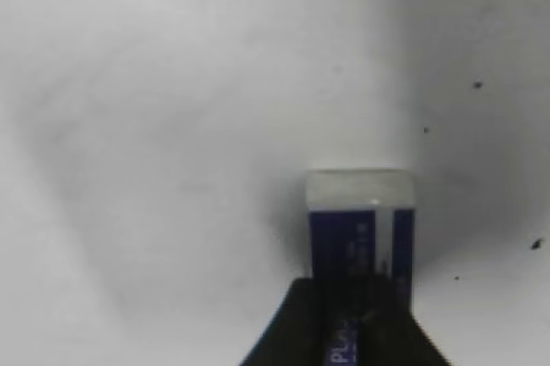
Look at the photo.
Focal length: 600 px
The fingertips will meet the blue-sleeved white rectangular eraser @ (361, 234) after a gripper-frame move of zero centimetres right, two centimetres up and zero centimetres back.
